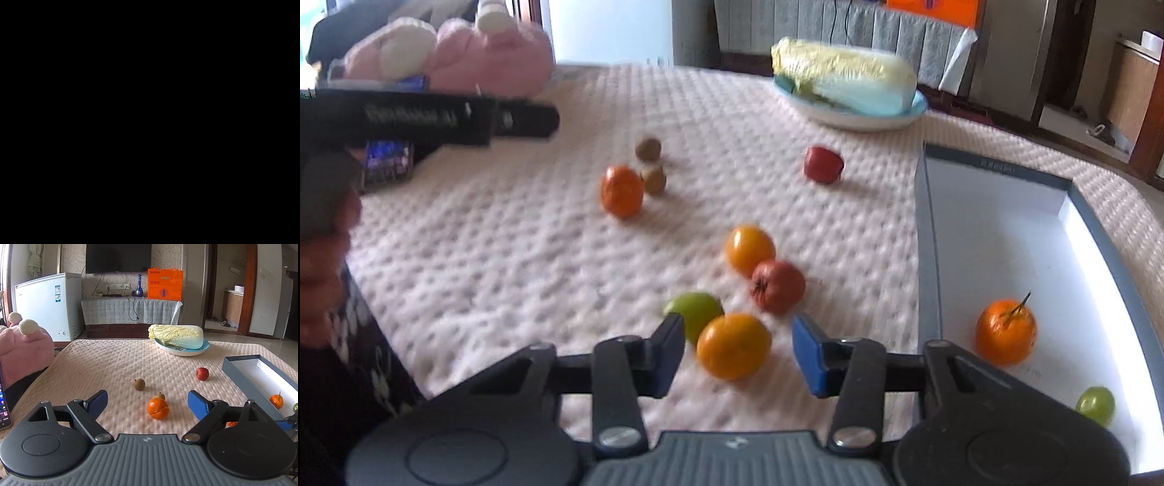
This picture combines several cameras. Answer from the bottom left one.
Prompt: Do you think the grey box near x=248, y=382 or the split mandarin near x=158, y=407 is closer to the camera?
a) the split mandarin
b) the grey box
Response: a) the split mandarin

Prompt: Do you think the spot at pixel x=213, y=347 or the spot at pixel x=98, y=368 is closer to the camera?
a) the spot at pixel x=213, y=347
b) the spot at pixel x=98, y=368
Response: b) the spot at pixel x=98, y=368

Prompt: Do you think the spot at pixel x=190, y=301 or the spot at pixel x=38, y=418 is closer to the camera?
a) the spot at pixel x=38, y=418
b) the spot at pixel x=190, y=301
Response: a) the spot at pixel x=38, y=418

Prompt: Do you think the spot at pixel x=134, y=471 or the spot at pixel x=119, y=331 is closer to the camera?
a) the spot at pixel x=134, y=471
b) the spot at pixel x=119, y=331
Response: a) the spot at pixel x=134, y=471

